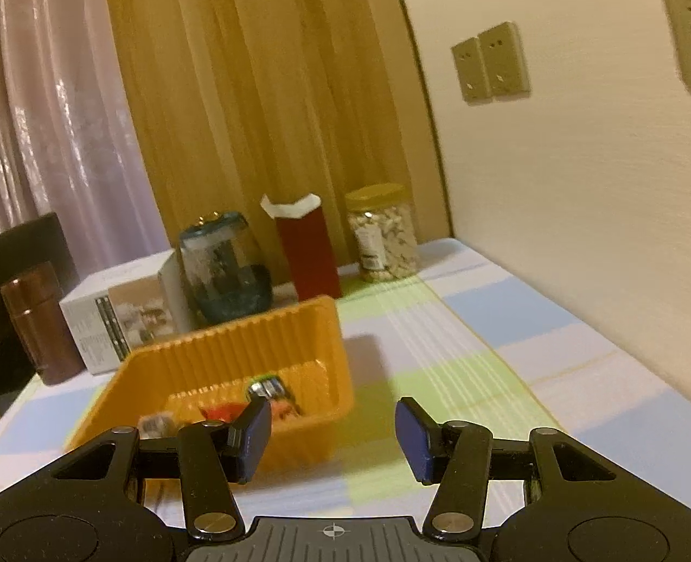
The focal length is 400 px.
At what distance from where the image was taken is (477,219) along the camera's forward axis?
0.648m

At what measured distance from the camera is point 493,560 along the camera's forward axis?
46 mm

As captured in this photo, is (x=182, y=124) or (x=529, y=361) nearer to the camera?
(x=529, y=361)

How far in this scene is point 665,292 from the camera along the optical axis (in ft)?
0.889

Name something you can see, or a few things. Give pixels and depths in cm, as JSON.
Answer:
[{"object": "wall", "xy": [605, 203], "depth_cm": 32.9}, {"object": "tray", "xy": [225, 351], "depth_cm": 46.1}]

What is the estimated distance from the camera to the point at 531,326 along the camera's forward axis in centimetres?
42.6

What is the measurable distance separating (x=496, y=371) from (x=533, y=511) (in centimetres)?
34.0

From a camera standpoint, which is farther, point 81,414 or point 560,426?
point 81,414

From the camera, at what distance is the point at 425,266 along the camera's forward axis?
65.2 centimetres

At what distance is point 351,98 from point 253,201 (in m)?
0.246

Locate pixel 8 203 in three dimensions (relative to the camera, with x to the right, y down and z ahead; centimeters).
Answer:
(-140.8, -35.7, 125.1)

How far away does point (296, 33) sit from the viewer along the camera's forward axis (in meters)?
0.599

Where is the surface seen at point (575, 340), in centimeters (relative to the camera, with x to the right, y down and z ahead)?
(24.3, 5.9, 37.8)

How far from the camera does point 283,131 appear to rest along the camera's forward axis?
65.2 cm

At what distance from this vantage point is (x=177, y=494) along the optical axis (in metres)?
0.305

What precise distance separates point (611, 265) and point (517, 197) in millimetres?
184

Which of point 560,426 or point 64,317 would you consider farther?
point 64,317

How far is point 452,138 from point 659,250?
1.422 feet
